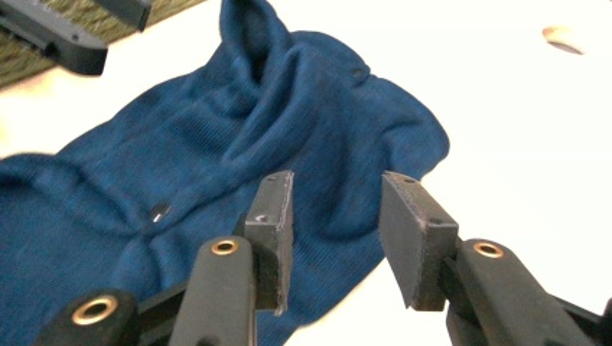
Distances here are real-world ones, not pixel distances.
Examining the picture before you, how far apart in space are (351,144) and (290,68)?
61mm

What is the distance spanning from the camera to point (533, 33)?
0.284 meters

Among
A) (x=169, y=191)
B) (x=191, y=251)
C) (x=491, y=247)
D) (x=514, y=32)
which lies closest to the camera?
(x=491, y=247)

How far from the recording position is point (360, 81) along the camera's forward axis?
0.771ft

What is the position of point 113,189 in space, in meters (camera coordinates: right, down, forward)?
(-0.123, 0.011, 0.200)

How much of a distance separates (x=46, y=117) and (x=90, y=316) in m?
0.276

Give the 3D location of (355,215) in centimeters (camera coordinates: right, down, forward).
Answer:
(3.0, 2.5, 18.6)

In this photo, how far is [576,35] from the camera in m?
0.282

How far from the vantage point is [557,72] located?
0.255 metres

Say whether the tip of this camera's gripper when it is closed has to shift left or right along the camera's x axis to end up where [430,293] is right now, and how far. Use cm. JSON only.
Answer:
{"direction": "right", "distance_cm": 2.1}

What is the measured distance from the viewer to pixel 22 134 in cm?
24.5

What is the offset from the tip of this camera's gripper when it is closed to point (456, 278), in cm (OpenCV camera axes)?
(2.3, 1.6, -4.6)

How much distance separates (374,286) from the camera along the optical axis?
170 mm

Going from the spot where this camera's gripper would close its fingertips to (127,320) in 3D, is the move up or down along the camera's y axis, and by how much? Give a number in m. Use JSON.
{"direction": "down", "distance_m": 0.018}

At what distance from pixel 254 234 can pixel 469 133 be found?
20.5 centimetres

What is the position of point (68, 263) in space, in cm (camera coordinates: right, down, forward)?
(-13.9, 5.3, 18.2)

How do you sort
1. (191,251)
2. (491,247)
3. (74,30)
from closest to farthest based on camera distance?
(491,247) < (74,30) < (191,251)

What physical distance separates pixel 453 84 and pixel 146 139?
0.238 m

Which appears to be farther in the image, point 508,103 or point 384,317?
point 508,103

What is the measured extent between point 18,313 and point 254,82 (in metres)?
0.188

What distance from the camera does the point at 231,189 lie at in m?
0.196

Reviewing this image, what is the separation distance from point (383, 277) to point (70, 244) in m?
0.187

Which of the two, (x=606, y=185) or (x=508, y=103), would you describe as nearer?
(x=606, y=185)

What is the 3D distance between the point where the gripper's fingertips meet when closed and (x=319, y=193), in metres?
0.076

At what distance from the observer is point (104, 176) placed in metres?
0.204

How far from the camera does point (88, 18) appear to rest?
279 mm

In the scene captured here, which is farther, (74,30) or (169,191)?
(169,191)
